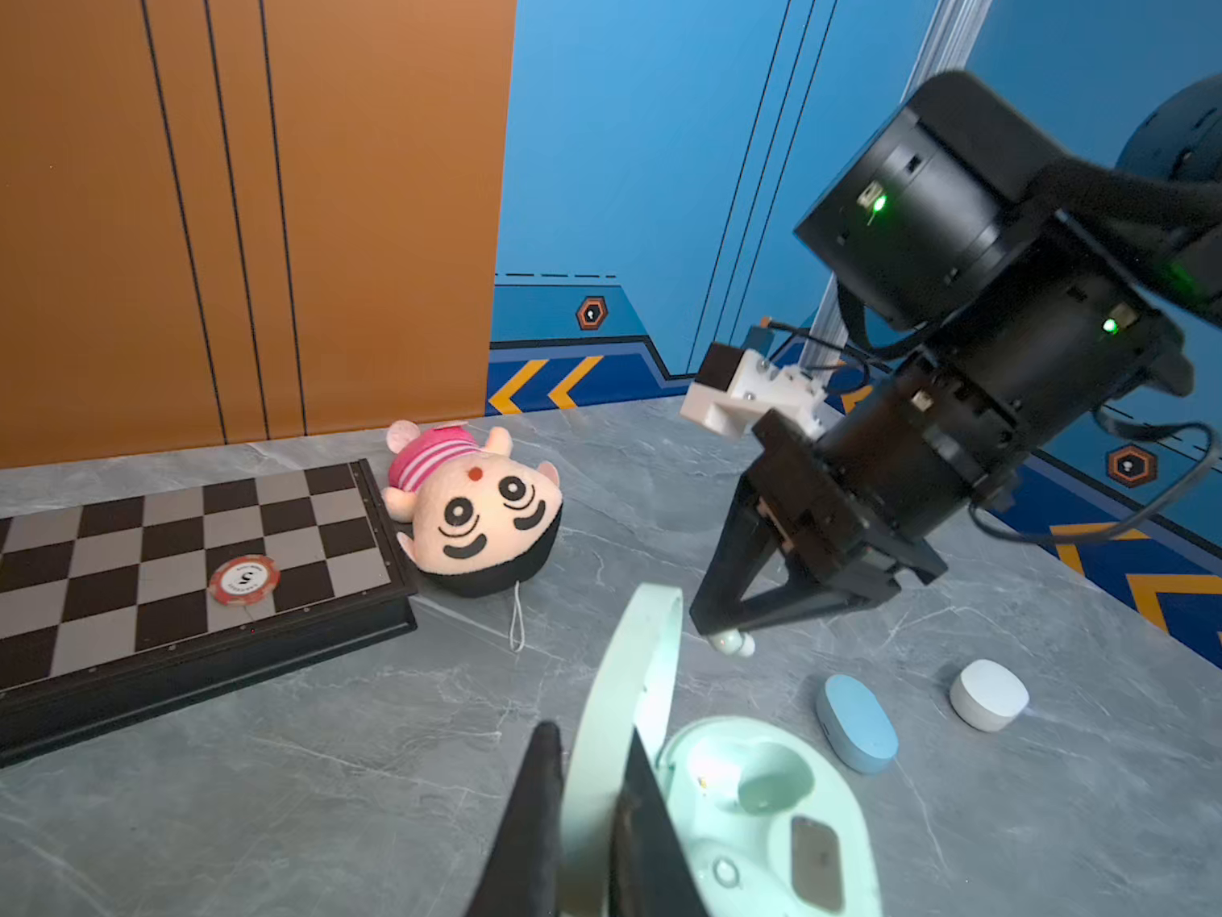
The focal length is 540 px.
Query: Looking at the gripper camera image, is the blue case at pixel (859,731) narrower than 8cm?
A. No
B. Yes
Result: B. Yes
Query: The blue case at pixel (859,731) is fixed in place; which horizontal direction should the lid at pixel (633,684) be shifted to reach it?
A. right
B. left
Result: A. right
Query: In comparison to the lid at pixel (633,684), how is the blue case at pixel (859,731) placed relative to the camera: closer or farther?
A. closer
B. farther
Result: B. farther
